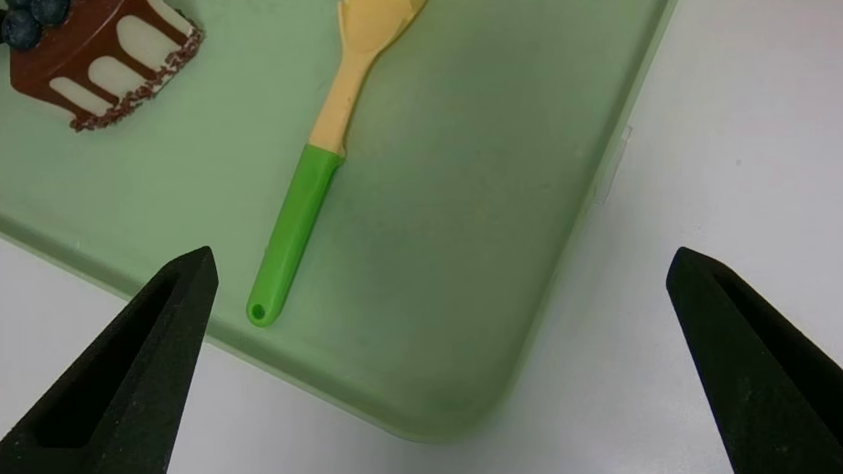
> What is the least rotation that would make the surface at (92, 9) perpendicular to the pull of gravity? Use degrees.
8 degrees
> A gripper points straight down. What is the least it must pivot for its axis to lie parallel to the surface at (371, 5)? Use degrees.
76 degrees
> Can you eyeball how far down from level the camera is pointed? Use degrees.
75 degrees
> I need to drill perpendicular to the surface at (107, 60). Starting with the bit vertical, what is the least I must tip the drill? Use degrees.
81 degrees
